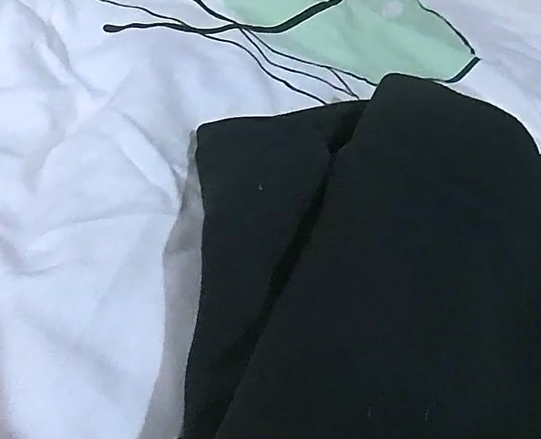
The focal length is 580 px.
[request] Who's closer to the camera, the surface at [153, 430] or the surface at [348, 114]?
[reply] surface at [153, 430]
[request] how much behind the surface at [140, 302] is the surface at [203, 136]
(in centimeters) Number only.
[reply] 4.8
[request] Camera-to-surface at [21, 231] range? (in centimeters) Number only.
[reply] 16.1
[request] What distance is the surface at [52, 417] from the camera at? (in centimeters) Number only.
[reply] 12.7
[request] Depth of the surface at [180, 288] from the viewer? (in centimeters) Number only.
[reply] 16.6
